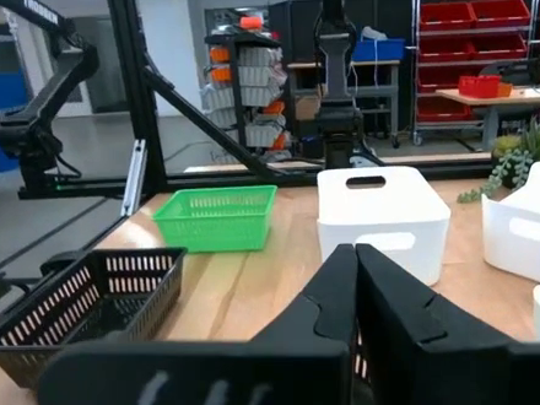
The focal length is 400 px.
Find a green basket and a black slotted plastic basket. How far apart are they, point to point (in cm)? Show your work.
Green basket: pixel (210, 220), depth: about 48.9 cm
Black slotted plastic basket: pixel (109, 297), depth: about 41.7 cm
Gap across the image: about 11.7 cm
Depth gap = 48.9 - 41.7 = 7.2 cm
Distance = sqrt(gap across the image^2 + depth gap^2) = sqrt(11.7^2 + 7.2^2) = 13.7 cm
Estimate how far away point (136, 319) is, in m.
0.304
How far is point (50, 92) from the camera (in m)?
0.756
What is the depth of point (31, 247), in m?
2.401
